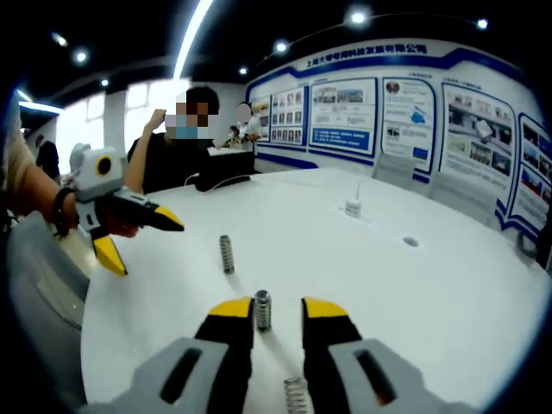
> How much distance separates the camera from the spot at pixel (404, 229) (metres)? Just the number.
0.374
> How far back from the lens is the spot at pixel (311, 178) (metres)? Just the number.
0.787
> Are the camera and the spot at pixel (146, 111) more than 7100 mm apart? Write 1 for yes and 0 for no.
0
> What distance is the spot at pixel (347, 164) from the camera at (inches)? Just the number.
91.1
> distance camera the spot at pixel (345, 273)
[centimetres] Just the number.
24.7
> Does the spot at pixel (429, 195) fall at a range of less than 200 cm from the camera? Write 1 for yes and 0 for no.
1
